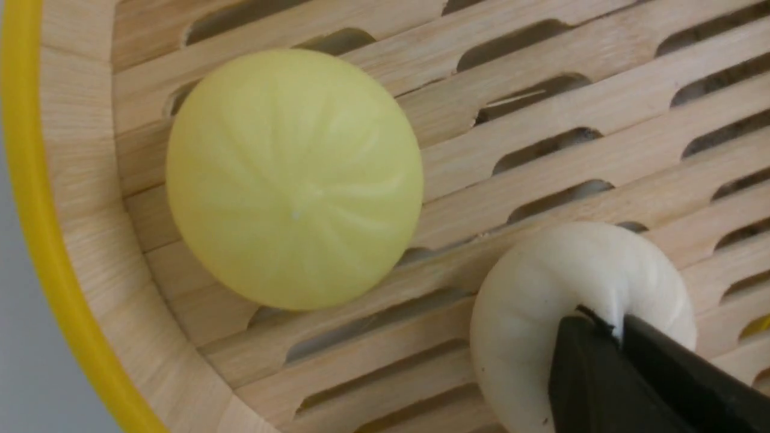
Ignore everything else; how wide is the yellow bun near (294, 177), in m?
0.05 metres

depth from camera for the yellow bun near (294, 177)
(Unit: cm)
10 centimetres

